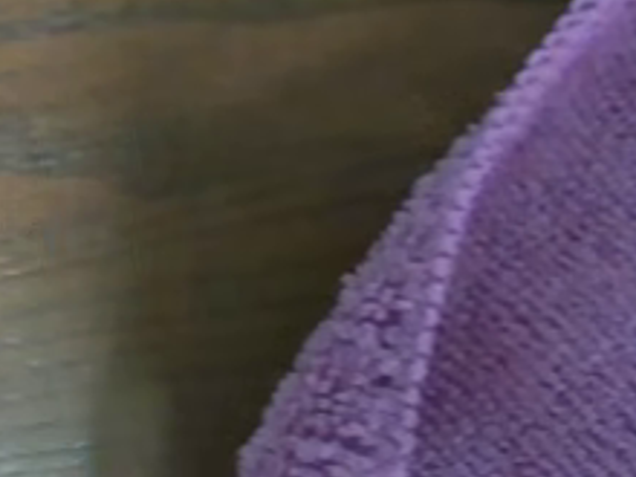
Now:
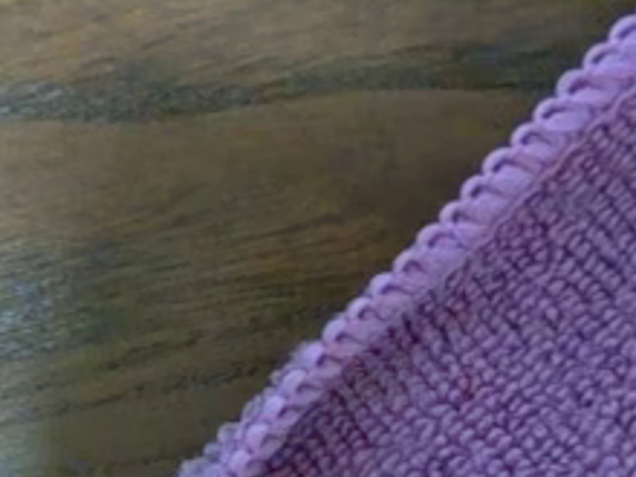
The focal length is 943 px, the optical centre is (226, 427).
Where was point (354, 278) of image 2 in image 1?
[416, 137]
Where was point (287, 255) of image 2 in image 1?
[368, 120]
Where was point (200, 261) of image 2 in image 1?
[305, 124]
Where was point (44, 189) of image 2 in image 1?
[193, 70]
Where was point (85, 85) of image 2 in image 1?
out of view
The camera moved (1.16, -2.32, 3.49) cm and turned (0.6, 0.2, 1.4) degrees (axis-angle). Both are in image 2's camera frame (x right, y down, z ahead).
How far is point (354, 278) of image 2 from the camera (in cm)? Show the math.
Match in image 1: (416, 137)
Lens distortion: small
Corrected for the turn = (416, 137) rotated by (-0.6, -0.2, -1.4) degrees = (405, 143)
Disparity in y = 143 − 278 = -135 px
Pixels from centre = 143 − 427 = -284 px
Depth = (focal length × move down − pixels from centre × move ahead) / disparity = (943 × (-2.32) − (-284) × 3.49) / (-135) = (-2187.76 − (-991.16)) / (-135) = -1196.6 / (-135) = 8.9 cm
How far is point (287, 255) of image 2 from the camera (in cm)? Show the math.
Match in image 1: (368, 120)
Lens distortion: small
Corrected for the turn = (368, 120) rotated by (-0.6, -0.2, -1.4) degrees = (357, 128)
Disparity in y = 128 − 255 = -127 px
Pixels from centre = 128 − 427 = -299 px
Depth = (focal length × move down − pixels from centre × move ahead) / disparity = (943 × (-2.32) − (-299) × 3.49) / (-127) = (-2187.76 − (-1043.51)) / (-127) = -1144.25 / (-127) = 9.0 cm
